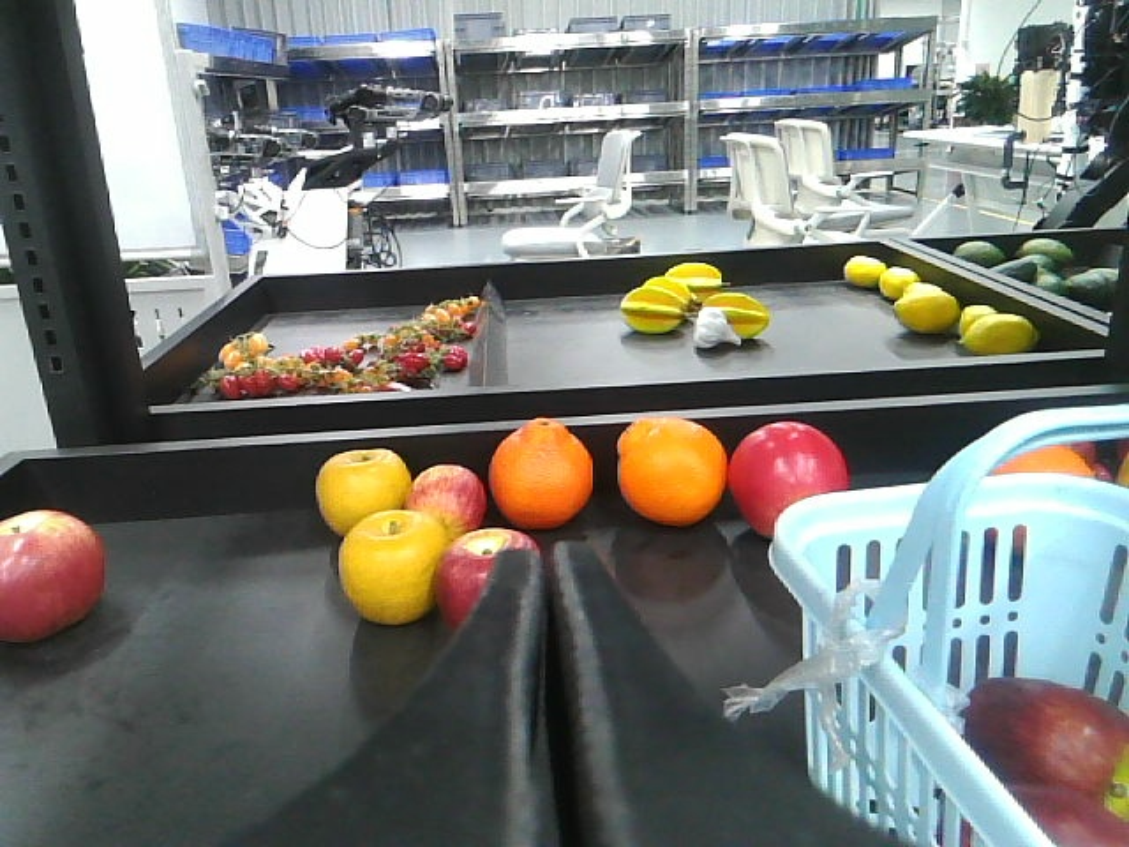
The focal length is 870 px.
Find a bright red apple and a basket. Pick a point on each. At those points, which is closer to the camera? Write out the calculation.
Bright red apple: pixel (53, 556), depth ≈ 60.4 cm
Basket: pixel (1020, 551), depth ≈ 48.0 cm
Comparison: 48.0 < 60.4
Closer to the camera: basket
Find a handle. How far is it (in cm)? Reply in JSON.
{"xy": [942, 503], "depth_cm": 30.2}
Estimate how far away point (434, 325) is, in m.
1.35
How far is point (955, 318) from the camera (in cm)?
122.8
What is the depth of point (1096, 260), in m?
1.59
